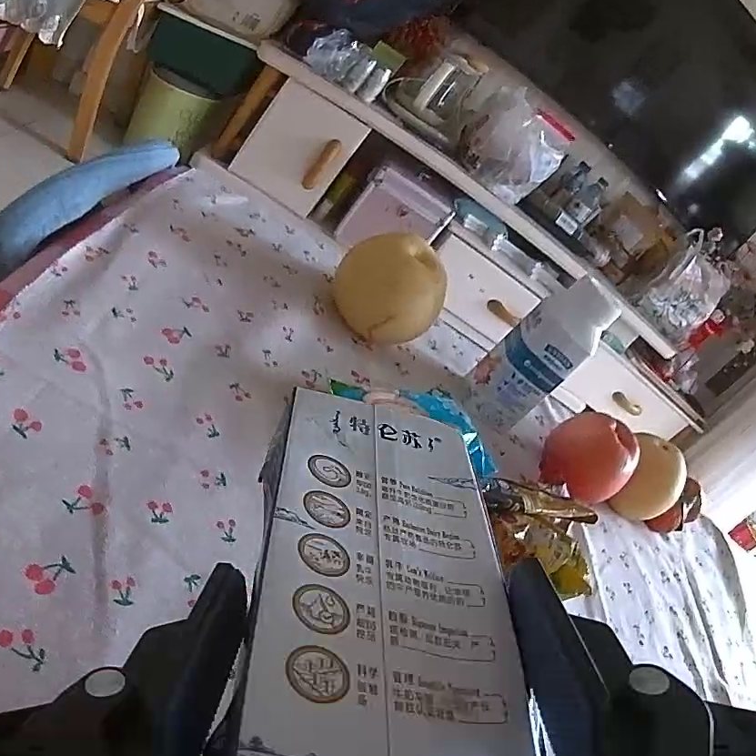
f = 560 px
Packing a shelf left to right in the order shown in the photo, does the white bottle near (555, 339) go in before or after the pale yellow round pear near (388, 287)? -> after
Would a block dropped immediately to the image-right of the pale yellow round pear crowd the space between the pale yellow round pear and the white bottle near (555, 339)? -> yes
